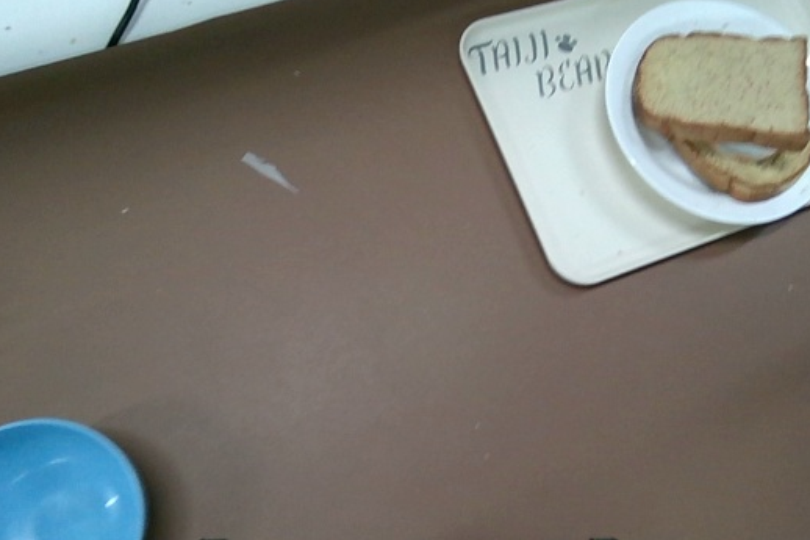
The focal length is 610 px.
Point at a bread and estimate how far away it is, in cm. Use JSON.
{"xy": [710, 88], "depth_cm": 50.7}
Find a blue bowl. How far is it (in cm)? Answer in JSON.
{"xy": [43, 496], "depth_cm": 40.6}
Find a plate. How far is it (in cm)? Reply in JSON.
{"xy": [648, 151], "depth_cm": 53.5}
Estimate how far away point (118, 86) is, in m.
0.493
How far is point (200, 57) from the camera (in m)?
0.509
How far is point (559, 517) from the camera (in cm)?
46.5
